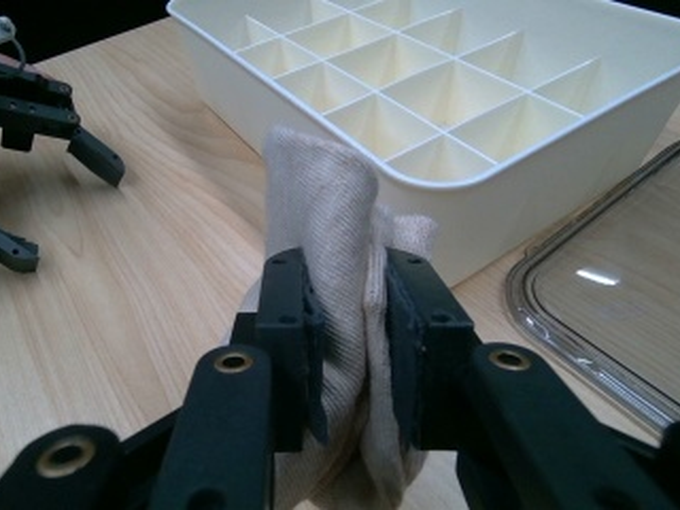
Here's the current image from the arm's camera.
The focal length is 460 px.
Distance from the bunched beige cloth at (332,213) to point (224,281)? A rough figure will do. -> 17 cm
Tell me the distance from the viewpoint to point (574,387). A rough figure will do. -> 20 cm
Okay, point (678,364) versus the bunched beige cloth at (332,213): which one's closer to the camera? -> the bunched beige cloth at (332,213)
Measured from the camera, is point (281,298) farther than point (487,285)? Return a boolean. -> false
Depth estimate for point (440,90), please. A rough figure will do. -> 31 cm
